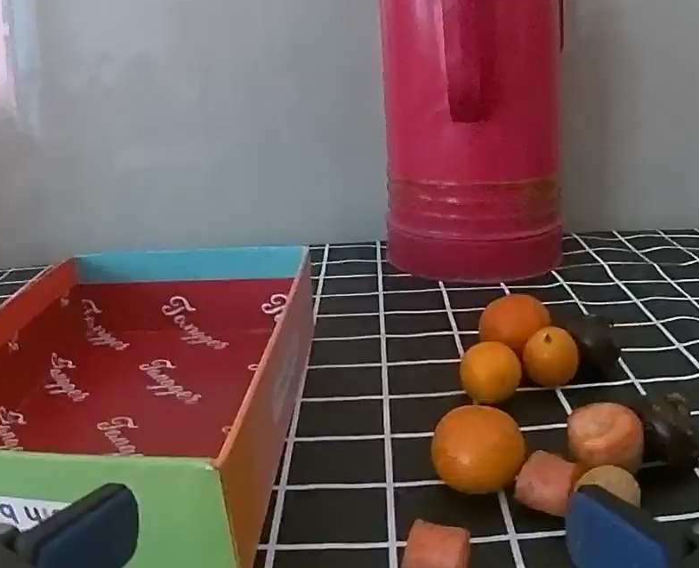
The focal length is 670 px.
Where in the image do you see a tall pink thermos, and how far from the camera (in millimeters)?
[475,59], 430 millimeters

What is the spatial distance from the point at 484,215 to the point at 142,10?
38.3cm

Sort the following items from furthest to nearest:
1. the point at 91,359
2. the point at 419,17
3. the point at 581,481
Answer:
the point at 419,17
the point at 91,359
the point at 581,481

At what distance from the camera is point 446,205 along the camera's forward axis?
49.8cm

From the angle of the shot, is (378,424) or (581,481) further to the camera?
(378,424)

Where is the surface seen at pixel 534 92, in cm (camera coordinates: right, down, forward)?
(13.8, -14.6, 47.3)

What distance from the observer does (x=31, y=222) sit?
25.61 inches

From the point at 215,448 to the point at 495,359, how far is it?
0.471 feet

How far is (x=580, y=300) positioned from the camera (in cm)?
45.8

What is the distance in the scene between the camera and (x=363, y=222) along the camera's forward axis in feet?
2.12

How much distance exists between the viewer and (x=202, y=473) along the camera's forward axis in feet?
0.64

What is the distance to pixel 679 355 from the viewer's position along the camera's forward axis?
0.37 metres

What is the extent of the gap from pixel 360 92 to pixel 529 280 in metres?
0.24

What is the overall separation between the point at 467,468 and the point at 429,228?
0.929ft

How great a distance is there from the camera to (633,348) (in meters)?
0.38

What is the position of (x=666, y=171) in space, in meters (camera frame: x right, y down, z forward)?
(0.325, -0.121, 0.623)

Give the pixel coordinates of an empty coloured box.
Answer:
(84, 480)

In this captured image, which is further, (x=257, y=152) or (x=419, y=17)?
(x=257, y=152)

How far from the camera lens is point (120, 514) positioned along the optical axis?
0.12 metres
